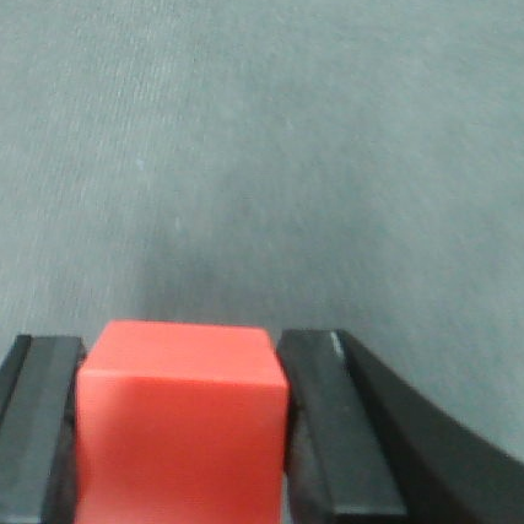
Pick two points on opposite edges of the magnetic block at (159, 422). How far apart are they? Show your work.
Real size ≈ 3.4 cm
Opposite edges: (76, 422), (285, 422)
Size in the image = 285 − 76 = 209 px
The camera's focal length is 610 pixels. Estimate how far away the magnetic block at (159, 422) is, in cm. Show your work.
Distance from the camera = focal length × real size ÷ size in the image = 610 × 3.4 ÷ 209 = 9.9 cm
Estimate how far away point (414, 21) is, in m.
0.29
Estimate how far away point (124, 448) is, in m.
0.10
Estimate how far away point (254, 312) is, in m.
0.25
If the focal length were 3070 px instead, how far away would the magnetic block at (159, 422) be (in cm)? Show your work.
Distance from the camera = focal length × real size ÷ size in the image = 3070 × 3.4 ÷ 209 = 49.9 cm
